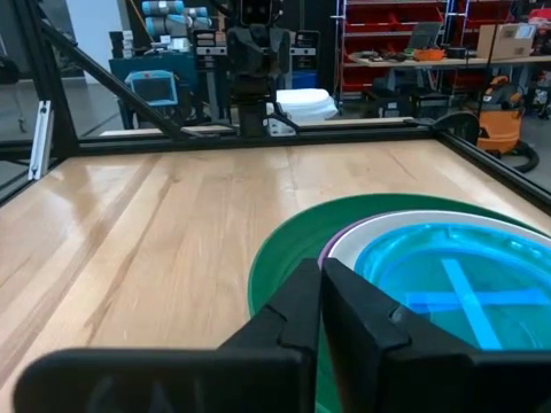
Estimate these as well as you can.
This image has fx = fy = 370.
(1) Let me know the depth of the point at [505, 137].
A. 603.4 centimetres
B. 284.3 centimetres
Solution: B. 284.3 centimetres
(2) So is the point at [215, 205] further from the camera than 20 centimetres, would you say?
A. Yes
B. No
Solution: A. Yes
(3) 40 centimetres: is the point at [398, 290] farther than that from the camera?
A. No
B. Yes
Solution: A. No
(4) Estimate how far from the lens the point at [431, 110] is.
A. 287.0 centimetres
B. 149.8 centimetres
Solution: A. 287.0 centimetres
(5) checking depth order, the point at [481, 99] or the point at [101, 254] nearer the camera?
A. the point at [101, 254]
B. the point at [481, 99]
Solution: A. the point at [101, 254]
(6) Q: distance between the point at [74, 221] and the point at [101, 254]?
A. 10.3 centimetres
B. 5.9 centimetres
Solution: A. 10.3 centimetres
